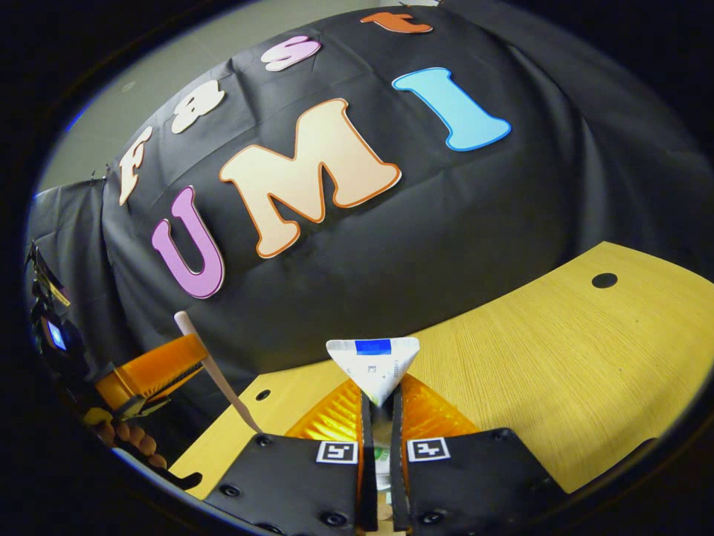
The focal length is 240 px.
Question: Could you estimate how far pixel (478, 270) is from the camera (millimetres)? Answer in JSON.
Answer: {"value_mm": 453}

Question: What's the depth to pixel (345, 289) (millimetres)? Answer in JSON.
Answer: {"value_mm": 509}

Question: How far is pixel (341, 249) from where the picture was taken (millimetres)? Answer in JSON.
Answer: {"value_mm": 481}

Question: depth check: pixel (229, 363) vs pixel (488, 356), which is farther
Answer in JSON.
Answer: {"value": "pixel (229, 363)"}

